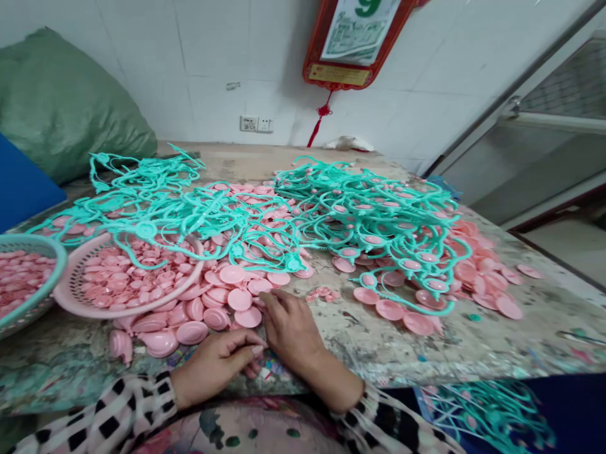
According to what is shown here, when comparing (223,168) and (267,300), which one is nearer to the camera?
(267,300)

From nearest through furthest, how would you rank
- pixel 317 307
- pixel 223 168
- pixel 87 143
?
1. pixel 317 307
2. pixel 87 143
3. pixel 223 168

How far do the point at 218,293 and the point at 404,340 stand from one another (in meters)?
0.330

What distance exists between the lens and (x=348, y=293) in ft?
1.406

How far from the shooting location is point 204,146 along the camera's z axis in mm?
946

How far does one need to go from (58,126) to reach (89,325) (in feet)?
2.012

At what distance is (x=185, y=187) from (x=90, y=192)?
0.283 metres

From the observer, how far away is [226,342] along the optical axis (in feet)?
0.811

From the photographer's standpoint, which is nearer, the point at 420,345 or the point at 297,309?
the point at 297,309

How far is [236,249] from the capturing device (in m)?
0.397

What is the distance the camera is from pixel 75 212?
1.253ft

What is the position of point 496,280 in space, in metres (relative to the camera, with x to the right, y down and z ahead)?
(0.406, 0.155, 0.555)

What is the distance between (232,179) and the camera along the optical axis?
2.298 feet

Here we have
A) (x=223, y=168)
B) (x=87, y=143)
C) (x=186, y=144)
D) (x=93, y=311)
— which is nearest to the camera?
(x=93, y=311)

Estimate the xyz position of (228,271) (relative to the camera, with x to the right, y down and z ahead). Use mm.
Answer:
(-133, 105, 336)

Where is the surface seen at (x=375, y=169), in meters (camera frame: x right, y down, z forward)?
(0.321, -0.359, 1.042)

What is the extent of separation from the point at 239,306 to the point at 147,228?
22.7cm

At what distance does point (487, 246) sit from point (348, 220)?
42.1 centimetres

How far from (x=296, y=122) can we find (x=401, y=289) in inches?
41.61

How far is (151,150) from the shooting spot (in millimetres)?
638

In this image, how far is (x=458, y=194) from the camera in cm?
151.2

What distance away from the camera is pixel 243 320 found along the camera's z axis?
0.308 meters

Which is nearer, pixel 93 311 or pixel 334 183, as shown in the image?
pixel 93 311
